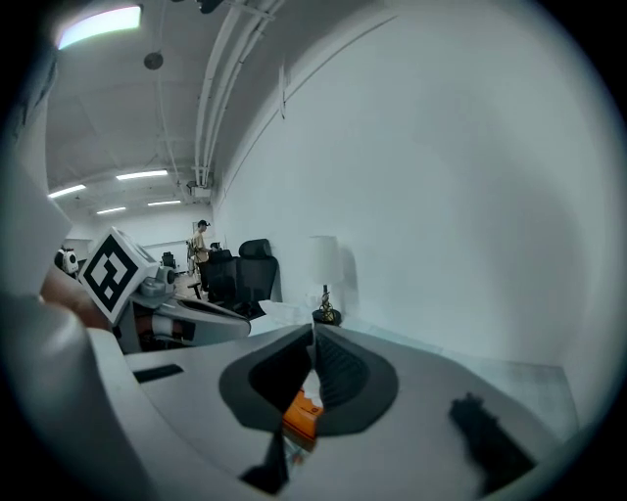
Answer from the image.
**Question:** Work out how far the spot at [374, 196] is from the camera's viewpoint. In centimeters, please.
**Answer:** 49.4

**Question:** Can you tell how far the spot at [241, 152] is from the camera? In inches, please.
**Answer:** 62.7

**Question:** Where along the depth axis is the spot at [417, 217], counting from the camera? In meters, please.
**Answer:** 0.396

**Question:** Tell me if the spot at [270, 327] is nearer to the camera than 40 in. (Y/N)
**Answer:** Y.

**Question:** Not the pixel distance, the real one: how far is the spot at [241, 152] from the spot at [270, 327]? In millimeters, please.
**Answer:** 2040

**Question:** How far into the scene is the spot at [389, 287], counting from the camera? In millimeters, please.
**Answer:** 496

